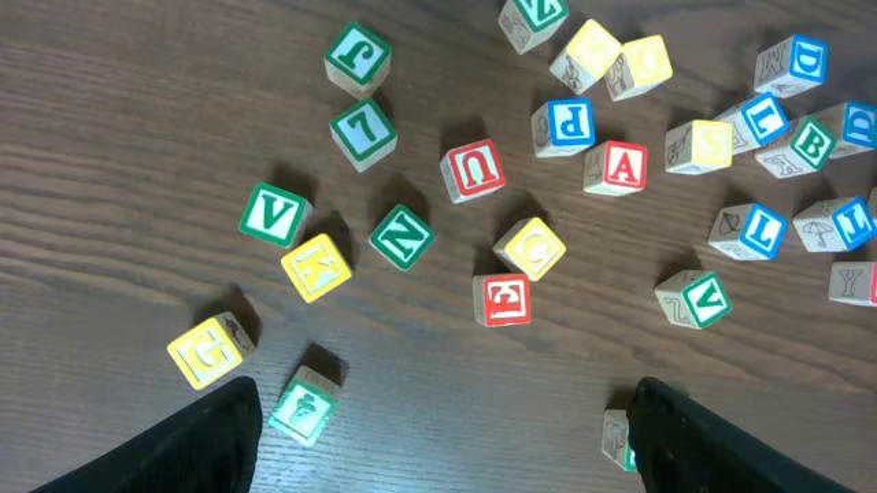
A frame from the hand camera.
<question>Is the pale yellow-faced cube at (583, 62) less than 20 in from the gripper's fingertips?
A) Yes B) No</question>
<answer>A</answer>
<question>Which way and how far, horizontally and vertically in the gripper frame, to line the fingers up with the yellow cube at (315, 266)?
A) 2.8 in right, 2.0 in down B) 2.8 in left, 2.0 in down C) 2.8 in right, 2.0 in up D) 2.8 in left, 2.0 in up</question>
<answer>B</answer>
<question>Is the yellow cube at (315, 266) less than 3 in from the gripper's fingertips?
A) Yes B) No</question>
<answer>B</answer>
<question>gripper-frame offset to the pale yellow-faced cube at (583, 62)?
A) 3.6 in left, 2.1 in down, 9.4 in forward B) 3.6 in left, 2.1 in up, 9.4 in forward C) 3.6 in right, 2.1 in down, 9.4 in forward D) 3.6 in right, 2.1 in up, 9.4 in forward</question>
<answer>D</answer>
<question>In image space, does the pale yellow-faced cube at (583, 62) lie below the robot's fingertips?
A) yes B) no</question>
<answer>B</answer>
